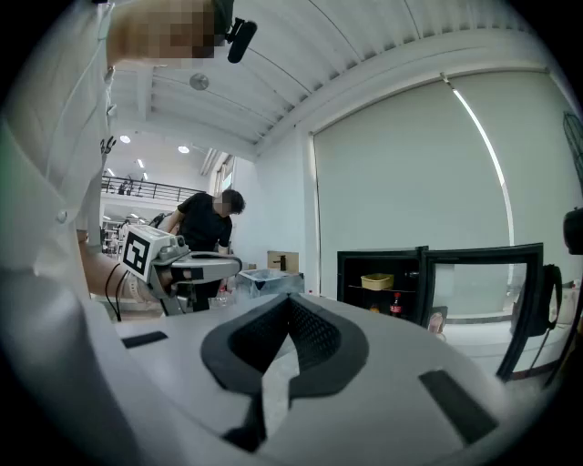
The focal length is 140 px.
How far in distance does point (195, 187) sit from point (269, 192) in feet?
16.136

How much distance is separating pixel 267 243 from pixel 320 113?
1814mm

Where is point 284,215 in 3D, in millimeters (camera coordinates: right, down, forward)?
(-87, -181, 1648)

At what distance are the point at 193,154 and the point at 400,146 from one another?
6.946 meters

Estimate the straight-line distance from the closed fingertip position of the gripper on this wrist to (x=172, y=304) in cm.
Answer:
23.3

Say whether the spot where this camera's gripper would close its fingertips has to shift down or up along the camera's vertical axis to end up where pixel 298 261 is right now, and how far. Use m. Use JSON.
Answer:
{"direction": "down", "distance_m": 0.277}

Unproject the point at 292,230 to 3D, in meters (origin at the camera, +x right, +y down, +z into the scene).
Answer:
(0.011, 0.006, 1.532)

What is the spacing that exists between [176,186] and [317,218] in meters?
5.827

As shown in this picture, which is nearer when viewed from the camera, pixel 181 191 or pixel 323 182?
pixel 323 182

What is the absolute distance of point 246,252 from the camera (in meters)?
2.281

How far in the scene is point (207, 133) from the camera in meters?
1.695

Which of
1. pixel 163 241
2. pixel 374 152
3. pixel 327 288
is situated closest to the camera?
pixel 163 241

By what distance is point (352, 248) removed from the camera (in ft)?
4.137

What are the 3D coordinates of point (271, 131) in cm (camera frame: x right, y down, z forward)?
(-31.0, -153.6, 186.0)

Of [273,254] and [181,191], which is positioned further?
[181,191]

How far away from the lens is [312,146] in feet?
5.314

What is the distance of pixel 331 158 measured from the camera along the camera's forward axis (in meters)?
1.449

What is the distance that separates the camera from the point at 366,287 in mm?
560

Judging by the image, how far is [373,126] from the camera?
3.588ft

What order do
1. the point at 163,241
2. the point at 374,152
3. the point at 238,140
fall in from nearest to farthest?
the point at 163,241 → the point at 374,152 → the point at 238,140

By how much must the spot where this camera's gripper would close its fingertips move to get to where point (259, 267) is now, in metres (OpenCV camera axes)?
(-0.476, 0.494, 1.857)

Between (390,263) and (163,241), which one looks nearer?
(163,241)

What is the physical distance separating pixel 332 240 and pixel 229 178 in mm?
4249

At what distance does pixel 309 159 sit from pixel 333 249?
3.587 ft

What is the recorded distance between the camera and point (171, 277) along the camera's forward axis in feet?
0.576

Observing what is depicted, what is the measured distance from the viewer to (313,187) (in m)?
1.543

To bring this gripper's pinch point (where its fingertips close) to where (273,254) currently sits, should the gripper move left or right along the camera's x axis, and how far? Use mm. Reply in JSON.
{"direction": "left", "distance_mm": 221}
